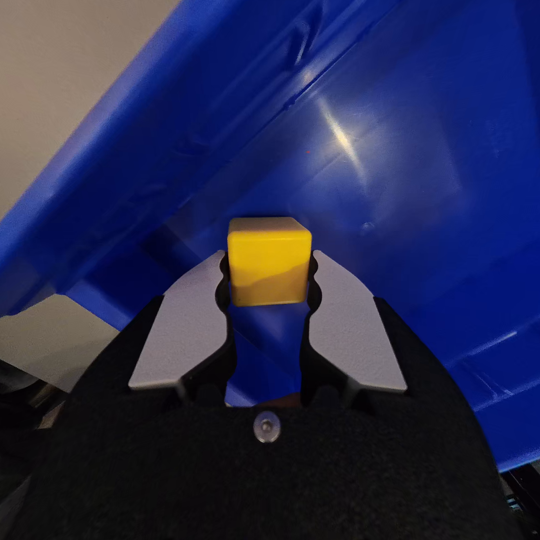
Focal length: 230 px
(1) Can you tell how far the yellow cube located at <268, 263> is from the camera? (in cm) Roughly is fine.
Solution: 11cm.
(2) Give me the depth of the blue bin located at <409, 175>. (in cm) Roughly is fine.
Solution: 15cm.
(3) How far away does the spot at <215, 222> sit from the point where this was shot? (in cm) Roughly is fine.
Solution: 15cm.
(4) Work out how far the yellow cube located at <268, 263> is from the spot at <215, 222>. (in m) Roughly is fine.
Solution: 0.06m.
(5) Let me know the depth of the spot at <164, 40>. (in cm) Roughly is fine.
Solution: 4cm.
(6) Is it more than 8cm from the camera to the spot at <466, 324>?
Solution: Yes.
